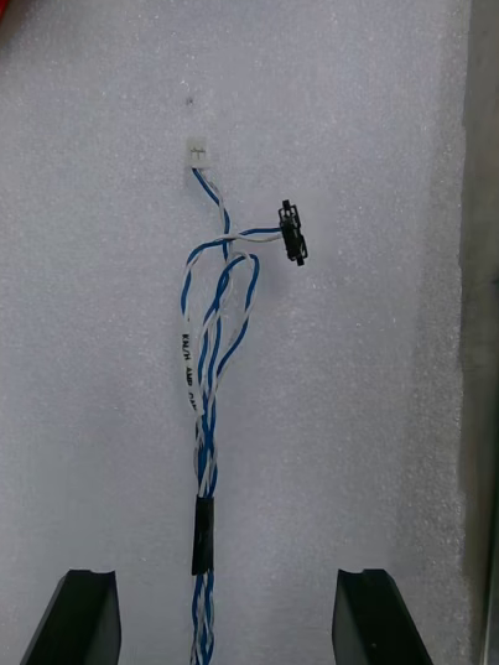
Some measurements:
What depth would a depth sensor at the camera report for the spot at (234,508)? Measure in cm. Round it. ~13cm
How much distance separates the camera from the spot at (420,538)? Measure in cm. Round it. ~13cm
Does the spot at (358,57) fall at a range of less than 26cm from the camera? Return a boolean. True
